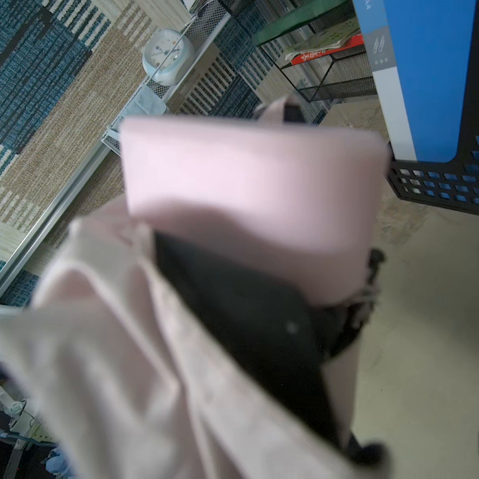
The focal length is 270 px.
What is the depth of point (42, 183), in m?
0.59
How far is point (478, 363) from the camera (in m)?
0.28
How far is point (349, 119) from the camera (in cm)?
67.9
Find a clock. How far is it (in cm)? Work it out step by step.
Position in the image: (175, 65)
Opposite edges: (147, 43), (187, 70)
Apparent size = √((187 - 147)² + (70 - 43)²) = 48 px
Physical size ≈ 10.1 cm
Depth = focal length × physical size / apparent size = 270 × 10.1 / 48 = 56.8 cm
